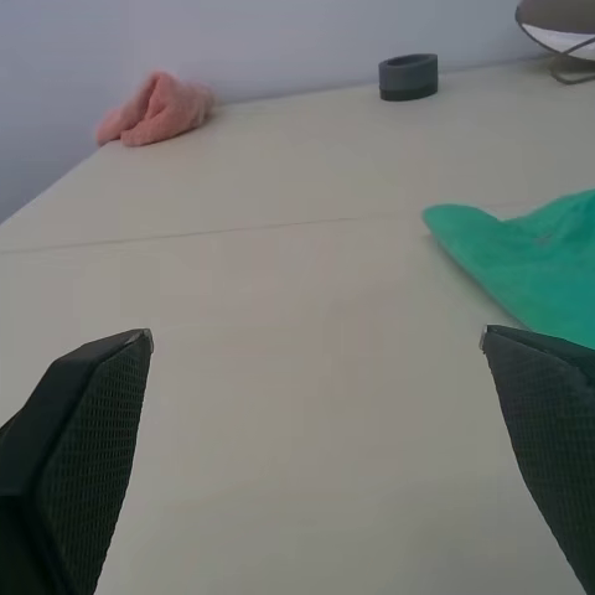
> Could you tell me the width of the cloth at <167, 108>? (in meters)
0.071
> Roughly how long would you say the cloth at <167, 108> is? (in meters)
0.155
